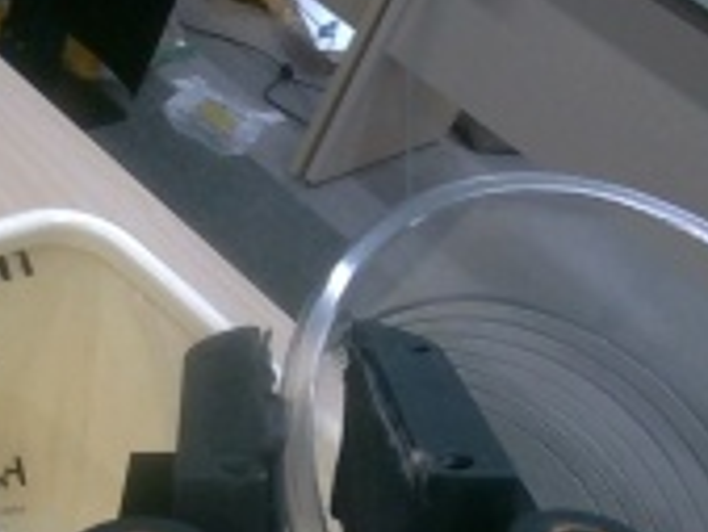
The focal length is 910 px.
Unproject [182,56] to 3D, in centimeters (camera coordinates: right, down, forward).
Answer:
(-39.3, -47.3, 207.0)

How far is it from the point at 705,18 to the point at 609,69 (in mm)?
154

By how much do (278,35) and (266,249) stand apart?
870 millimetres

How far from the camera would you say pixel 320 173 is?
75.23 inches

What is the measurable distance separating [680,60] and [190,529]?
1.536 meters

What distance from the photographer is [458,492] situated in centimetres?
7.7

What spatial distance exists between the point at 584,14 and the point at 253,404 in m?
1.552

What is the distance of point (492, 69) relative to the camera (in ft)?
5.423

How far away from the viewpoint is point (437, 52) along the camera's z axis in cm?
169.7

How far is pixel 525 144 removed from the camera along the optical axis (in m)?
1.668

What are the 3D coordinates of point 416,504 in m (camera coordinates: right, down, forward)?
(0.005, 0.020, 0.077)

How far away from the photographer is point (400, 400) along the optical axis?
0.090 m

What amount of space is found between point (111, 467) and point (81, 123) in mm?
1493

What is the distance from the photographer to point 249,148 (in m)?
1.908

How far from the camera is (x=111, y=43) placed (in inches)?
63.90

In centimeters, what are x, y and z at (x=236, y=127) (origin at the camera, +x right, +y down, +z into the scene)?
(-25.3, -29.1, 194.4)

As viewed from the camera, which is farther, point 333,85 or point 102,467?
point 333,85

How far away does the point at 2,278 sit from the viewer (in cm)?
28.2

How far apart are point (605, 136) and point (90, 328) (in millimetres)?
1389
